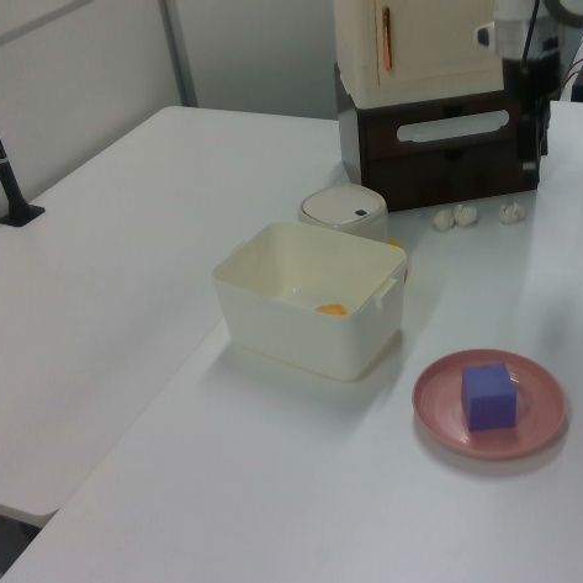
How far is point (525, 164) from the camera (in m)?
1.02
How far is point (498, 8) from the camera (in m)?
0.94
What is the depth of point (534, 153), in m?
0.99
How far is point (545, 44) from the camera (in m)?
0.94
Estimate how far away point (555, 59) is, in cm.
96.8
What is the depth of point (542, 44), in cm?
94.1
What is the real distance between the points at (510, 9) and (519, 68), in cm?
7.6
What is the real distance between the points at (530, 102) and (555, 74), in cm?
4.7
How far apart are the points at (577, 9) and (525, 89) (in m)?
0.17
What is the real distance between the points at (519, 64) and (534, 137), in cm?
10.0
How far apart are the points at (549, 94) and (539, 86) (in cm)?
1.8
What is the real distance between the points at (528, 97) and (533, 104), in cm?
1.1
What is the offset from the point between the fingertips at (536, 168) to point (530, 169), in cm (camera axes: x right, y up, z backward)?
-2.1, -1.1, 5.6
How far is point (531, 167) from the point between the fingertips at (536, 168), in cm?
6.3
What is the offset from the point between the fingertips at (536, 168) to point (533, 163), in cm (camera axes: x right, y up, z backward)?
-2.0, -0.4, 6.2
